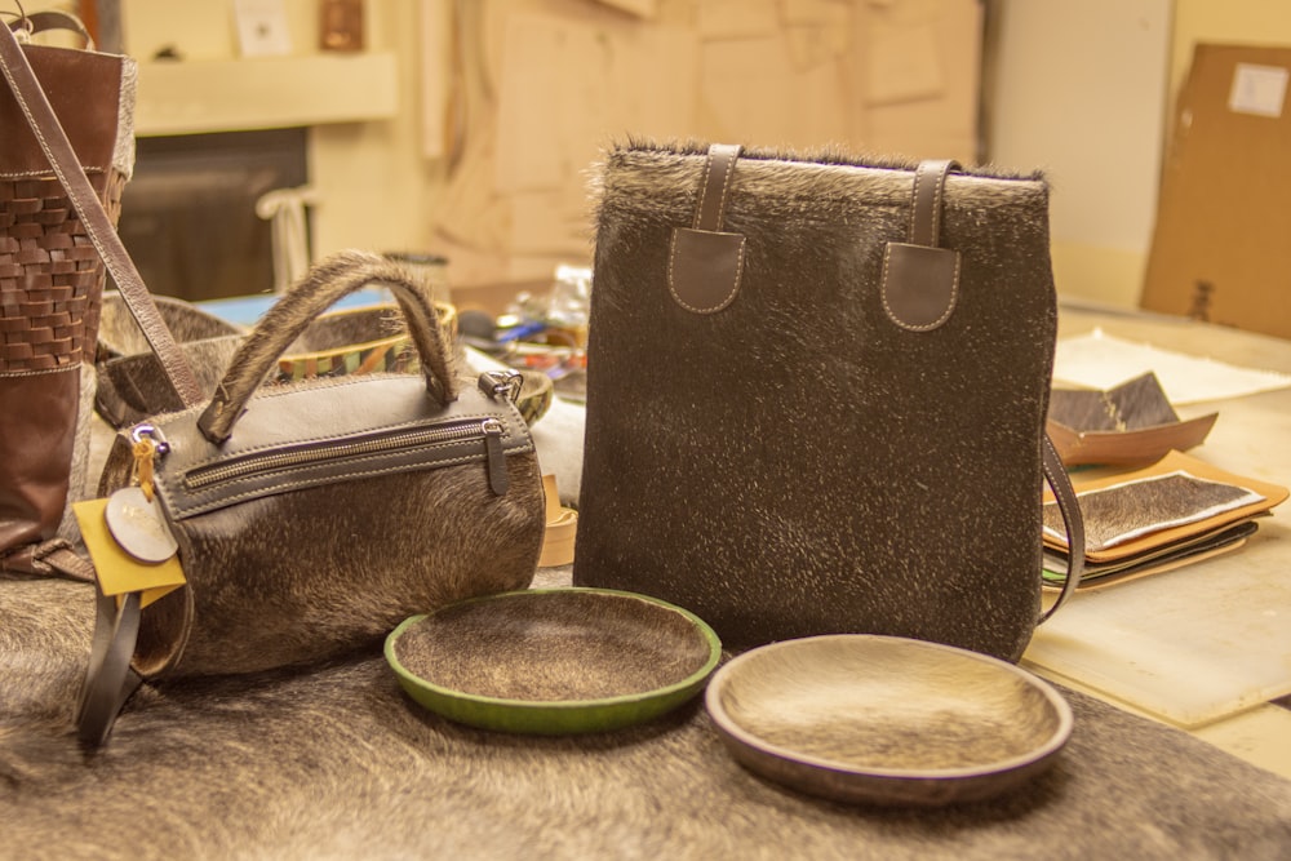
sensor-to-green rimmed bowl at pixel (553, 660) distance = 4.6 feet
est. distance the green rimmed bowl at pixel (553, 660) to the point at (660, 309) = 0.8 feet
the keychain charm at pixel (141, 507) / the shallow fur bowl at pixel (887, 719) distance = 1.6 feet
